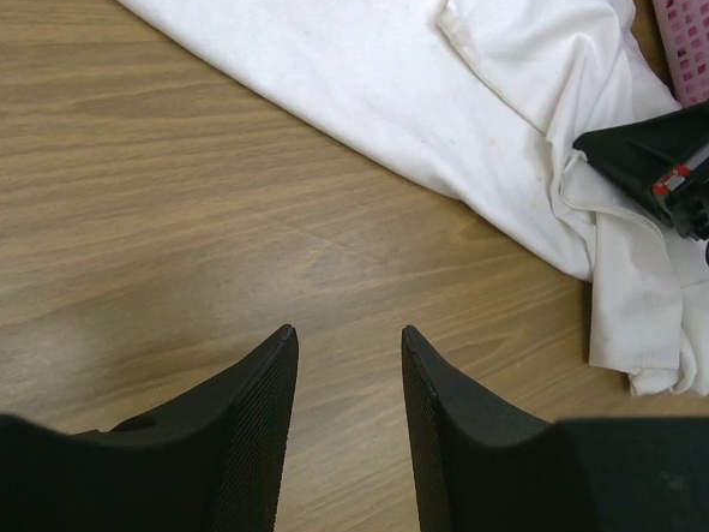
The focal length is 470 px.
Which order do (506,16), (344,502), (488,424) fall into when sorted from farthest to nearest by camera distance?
(506,16), (344,502), (488,424)

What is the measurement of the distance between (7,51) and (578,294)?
13.88 inches

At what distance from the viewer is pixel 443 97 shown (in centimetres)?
28.9

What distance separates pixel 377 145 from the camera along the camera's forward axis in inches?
10.32

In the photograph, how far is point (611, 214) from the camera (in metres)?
0.32

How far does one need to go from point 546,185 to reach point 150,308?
0.26 meters

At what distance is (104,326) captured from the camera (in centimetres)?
20.3

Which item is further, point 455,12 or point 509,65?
point 509,65

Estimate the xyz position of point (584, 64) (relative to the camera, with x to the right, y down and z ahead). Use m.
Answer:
(0.158, -0.139, 0.319)

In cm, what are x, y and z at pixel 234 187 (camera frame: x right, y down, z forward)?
(-5.9, -3.8, 23.4)

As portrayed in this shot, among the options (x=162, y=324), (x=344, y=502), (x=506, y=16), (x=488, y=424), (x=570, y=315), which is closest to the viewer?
(x=488, y=424)

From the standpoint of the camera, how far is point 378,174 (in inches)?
10.66

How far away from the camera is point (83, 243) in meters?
0.20

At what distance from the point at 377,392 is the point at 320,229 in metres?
0.09

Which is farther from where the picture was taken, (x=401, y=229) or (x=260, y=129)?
(x=401, y=229)

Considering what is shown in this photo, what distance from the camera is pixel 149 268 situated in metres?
0.21

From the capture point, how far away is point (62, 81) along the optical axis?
0.676ft

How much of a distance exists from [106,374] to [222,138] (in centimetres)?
12.1

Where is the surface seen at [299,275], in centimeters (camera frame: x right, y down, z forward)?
(-2.8, 0.5, 24.4)

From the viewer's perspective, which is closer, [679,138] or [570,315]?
[679,138]

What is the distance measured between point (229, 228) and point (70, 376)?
0.09 m

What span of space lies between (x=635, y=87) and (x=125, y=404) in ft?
1.27

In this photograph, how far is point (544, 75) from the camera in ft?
1.04
